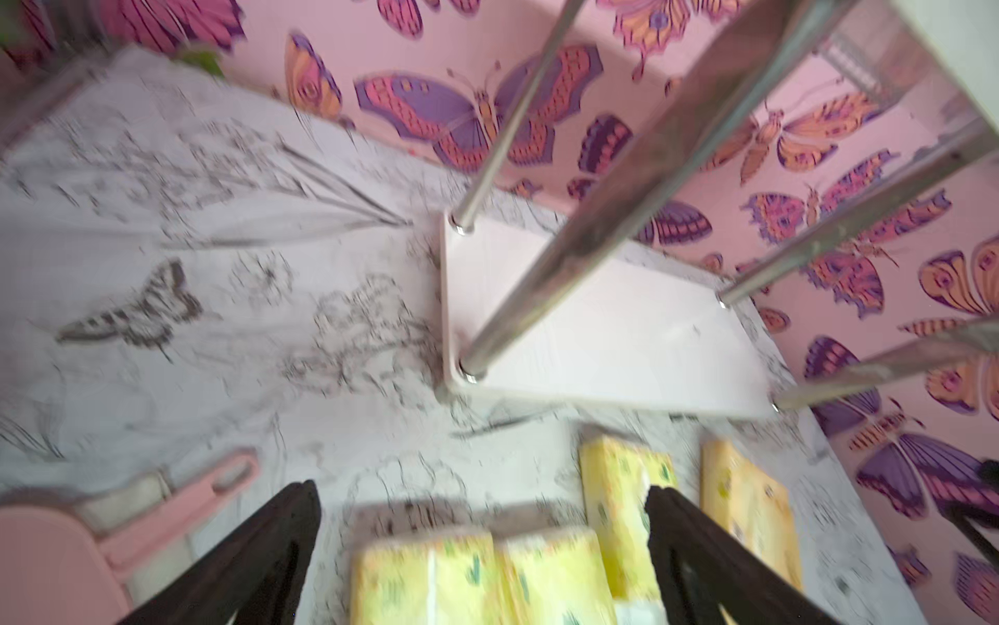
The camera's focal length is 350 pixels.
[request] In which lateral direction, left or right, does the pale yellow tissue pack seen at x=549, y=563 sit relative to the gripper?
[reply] right
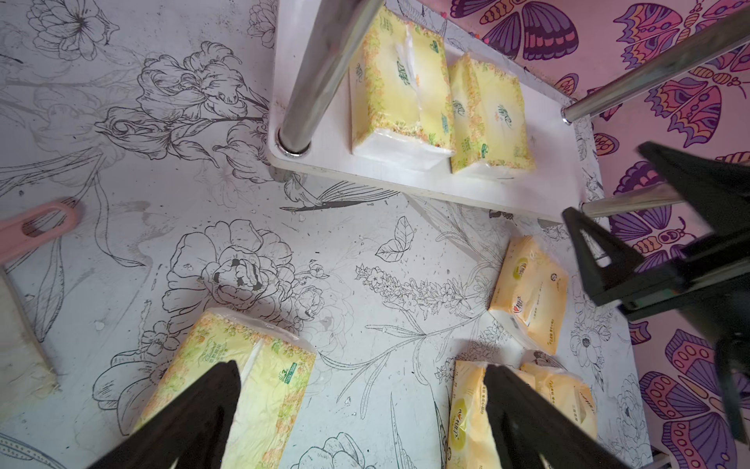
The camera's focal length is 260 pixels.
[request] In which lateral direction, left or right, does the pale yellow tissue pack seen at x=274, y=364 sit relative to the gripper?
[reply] left
